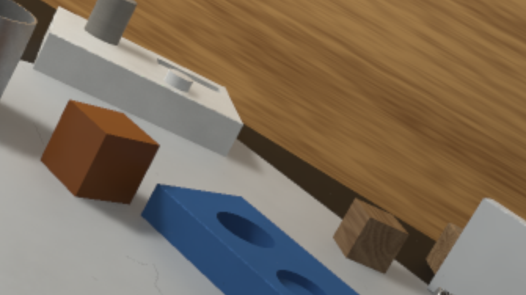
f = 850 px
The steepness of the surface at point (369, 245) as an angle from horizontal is 90°.
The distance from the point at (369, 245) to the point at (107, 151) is 17.1 cm.
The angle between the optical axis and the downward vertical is 78°.
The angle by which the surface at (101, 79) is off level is 90°.
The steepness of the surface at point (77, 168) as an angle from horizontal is 90°.
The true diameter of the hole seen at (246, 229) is 2.8 cm.
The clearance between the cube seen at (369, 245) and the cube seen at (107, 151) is 13.9 cm.
